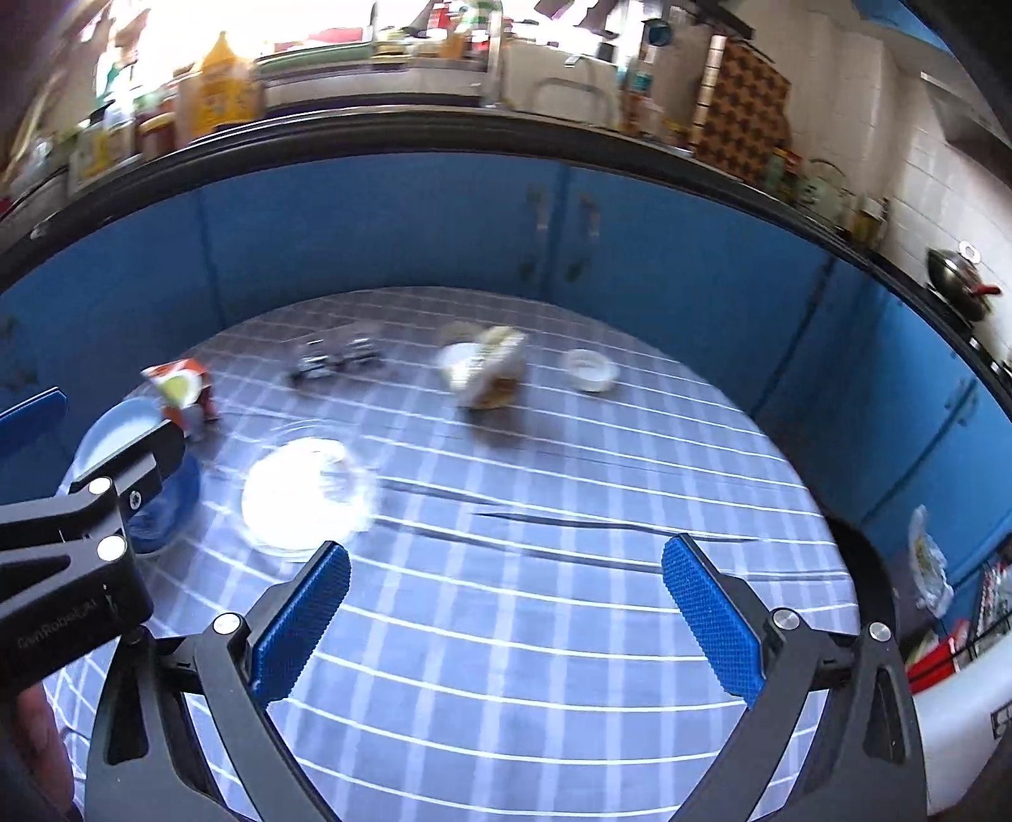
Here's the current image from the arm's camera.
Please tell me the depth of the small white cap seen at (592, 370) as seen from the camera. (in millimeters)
It's about 292 mm away.

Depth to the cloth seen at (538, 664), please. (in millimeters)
146 mm.

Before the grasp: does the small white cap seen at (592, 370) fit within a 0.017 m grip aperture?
no

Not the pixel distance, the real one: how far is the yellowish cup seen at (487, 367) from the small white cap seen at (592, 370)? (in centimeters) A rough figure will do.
10 cm

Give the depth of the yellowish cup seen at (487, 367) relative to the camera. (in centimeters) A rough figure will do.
22 cm.

